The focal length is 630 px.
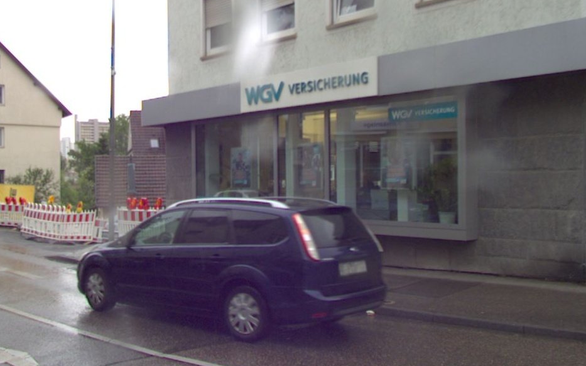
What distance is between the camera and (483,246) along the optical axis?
34.7ft

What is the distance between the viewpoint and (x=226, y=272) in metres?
6.78

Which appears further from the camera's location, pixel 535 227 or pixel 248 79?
pixel 248 79

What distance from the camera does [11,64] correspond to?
4083 cm

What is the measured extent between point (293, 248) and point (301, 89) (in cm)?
619

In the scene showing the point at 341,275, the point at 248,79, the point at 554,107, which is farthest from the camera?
the point at 248,79

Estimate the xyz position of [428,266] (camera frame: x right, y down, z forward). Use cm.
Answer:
(131, 81, 664)

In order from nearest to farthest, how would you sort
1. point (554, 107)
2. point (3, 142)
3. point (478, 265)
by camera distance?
point (554, 107)
point (478, 265)
point (3, 142)

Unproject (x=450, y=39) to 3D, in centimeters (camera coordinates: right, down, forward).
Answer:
(250, -229, 1093)

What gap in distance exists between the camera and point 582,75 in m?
9.59

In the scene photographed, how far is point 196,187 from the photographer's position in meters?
14.6

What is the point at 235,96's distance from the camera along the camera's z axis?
13.3 meters

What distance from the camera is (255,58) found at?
13.8 metres

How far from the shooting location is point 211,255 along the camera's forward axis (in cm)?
682

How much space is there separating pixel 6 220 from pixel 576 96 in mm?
23114

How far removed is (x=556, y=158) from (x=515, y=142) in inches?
23.8

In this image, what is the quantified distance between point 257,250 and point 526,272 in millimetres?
5223

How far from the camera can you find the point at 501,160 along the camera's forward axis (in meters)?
10.4

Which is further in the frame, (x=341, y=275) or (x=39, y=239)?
(x=39, y=239)

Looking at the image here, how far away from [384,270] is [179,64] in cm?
1086

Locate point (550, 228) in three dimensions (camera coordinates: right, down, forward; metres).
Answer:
(3.63, 0.63, 9.91)

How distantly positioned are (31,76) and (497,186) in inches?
1509
